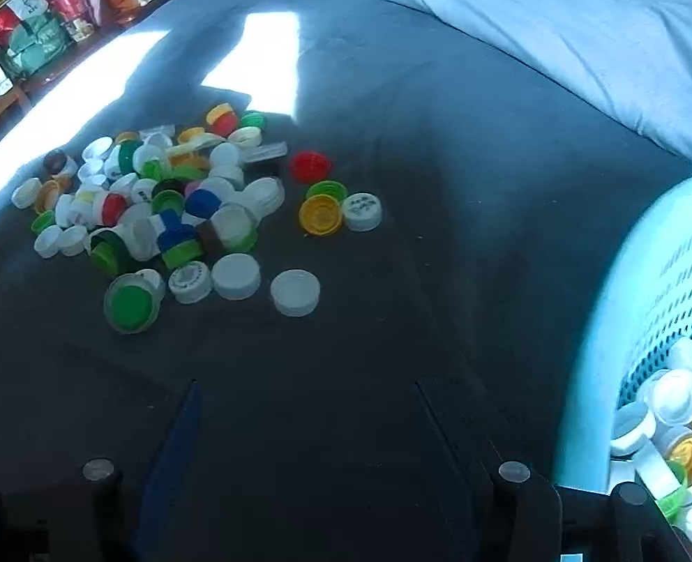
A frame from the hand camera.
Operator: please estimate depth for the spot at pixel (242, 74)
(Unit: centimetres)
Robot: I'd estimate 50.3 cm.
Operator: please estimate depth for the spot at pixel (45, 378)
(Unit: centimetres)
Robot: I'd estimate 24.7 cm.
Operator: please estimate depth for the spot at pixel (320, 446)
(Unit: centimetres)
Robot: I'd estimate 21.6 cm.
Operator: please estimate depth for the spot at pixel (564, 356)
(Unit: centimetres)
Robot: I'd estimate 23.7 cm.
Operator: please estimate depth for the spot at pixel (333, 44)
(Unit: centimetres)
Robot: I'd estimate 53.5 cm.
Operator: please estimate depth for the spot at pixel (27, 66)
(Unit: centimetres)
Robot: I'd estimate 103.6 cm.
